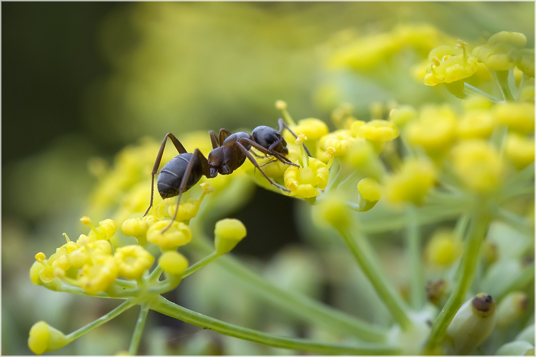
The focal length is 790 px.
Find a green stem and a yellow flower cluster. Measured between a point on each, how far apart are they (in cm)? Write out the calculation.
Green stem: pixel (264, 337), depth ≈ 3.7 cm
Yellow flower cluster: pixel (92, 260), depth ≈ 3.6 cm
Difference in the image plane ≈ 0.9 cm
Depth difference = 3.7 − 3.6 = 0.1 cm
Total distance = √(difference in the image plane² + depth difference²) = √(0.9² + 0.1²) = 0.9 cm
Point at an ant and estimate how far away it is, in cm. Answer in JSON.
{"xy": [217, 159], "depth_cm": 4.7}
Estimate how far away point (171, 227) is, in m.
0.04
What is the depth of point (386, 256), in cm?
6.1
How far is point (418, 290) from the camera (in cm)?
4.3
